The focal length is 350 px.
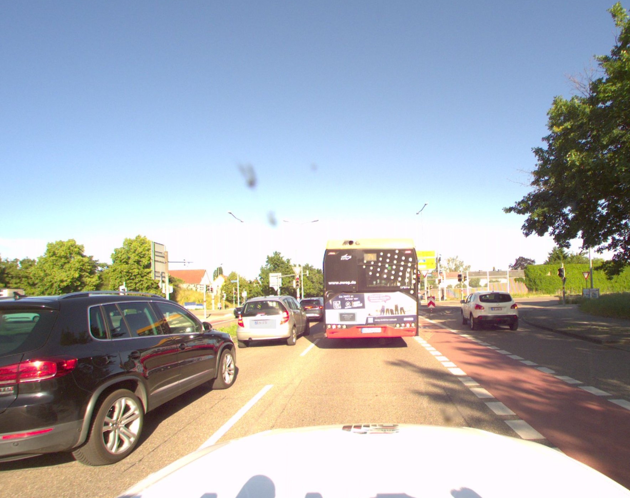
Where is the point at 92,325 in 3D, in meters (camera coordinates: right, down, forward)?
(-2.14, 0.77, 3.70)

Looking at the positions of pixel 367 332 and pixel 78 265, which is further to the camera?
pixel 78 265

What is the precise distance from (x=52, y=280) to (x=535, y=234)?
66851mm

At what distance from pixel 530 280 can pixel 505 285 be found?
4911 millimetres

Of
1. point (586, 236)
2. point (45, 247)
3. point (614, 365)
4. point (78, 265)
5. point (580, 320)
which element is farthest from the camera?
point (45, 247)

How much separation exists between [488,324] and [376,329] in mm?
6142

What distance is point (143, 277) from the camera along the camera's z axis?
199 ft

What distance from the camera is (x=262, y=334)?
1053 centimetres

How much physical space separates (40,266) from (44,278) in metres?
2.31

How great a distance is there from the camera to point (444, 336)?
11.3m

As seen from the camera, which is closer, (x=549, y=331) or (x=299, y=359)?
(x=299, y=359)

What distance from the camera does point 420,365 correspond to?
680cm

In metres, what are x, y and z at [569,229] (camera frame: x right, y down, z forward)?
(11.21, -0.93, 13.89)

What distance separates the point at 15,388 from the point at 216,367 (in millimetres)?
2898

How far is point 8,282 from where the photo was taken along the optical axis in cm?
6639

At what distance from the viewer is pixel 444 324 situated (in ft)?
51.0

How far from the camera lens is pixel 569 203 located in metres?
11.5

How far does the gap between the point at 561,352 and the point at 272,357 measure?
725 cm

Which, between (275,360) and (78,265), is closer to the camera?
(275,360)

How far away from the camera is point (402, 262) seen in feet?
29.4

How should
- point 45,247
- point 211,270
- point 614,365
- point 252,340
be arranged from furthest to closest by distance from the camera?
point 45,247, point 211,270, point 252,340, point 614,365

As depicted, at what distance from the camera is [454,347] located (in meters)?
8.85

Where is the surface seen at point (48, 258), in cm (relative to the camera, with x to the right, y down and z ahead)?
(-4137, 197, 6219)
